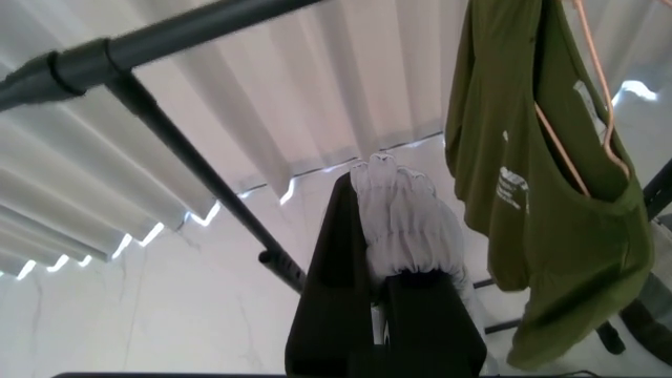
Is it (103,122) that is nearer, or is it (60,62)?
(60,62)

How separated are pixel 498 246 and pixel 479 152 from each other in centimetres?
19.4

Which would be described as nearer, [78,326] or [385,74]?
[385,74]

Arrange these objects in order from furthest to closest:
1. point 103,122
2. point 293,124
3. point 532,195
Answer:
1. point 293,124
2. point 103,122
3. point 532,195

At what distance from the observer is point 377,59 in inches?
45.99

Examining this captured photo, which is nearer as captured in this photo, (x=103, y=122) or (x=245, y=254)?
(x=103, y=122)

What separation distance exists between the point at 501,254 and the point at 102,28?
1.113 meters

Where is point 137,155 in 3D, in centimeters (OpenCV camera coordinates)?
(-73.2, -13.2, 125.7)

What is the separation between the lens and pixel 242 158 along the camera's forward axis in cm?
143.2

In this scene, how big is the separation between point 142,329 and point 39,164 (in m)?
0.748

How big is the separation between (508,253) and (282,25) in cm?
85.9

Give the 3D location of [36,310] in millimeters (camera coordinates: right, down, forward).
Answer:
(-1412, 564, 1597)

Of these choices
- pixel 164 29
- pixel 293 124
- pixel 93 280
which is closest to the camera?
pixel 164 29

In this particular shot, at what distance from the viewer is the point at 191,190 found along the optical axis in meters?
1.518

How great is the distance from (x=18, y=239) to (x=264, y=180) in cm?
113.3

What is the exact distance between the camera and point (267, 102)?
4.096ft

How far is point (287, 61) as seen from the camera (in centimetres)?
111.5

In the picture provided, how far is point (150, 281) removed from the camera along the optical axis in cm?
152.4

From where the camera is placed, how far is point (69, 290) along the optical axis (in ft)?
5.288

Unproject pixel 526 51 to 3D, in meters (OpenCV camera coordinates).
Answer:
(0.205, -0.149, 0.359)

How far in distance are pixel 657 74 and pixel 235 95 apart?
1643 mm

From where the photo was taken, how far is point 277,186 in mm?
1530

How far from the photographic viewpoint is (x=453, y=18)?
1034 millimetres
